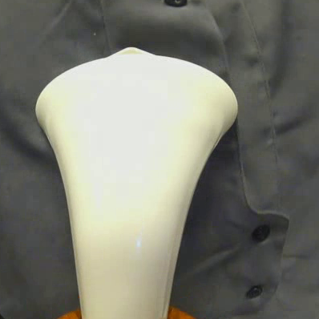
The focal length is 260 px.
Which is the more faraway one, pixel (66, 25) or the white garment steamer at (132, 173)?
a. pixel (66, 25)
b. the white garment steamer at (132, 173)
a
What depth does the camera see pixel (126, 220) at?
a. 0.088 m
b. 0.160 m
a
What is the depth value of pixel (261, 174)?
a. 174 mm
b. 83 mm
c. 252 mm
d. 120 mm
a
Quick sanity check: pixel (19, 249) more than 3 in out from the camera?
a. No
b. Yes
b
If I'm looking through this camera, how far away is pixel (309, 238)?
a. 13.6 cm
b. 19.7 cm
b
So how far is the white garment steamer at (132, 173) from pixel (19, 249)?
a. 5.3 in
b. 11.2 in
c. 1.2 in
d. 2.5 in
a
